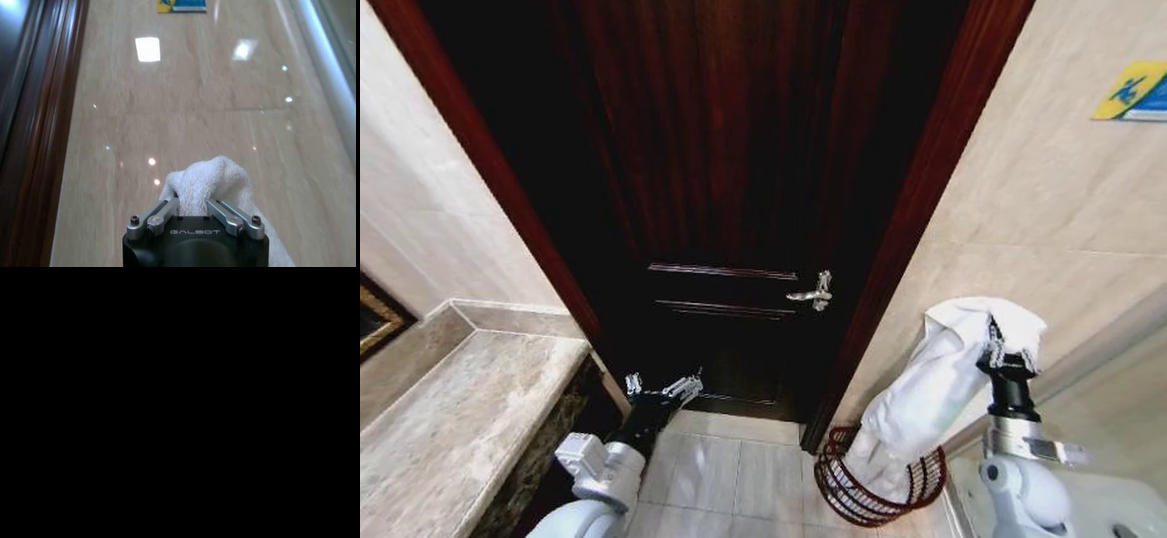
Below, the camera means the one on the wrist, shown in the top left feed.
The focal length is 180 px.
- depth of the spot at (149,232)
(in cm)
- It's roughly 12.4 cm from the lens.
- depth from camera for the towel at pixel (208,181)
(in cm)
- Looks like 17.4 cm.
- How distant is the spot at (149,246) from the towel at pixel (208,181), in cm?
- I'd say 7.9 cm.
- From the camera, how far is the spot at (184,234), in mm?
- It's 125 mm away.
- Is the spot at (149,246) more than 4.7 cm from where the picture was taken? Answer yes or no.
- Yes
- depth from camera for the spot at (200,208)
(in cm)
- It's roughly 16.5 cm from the lens.
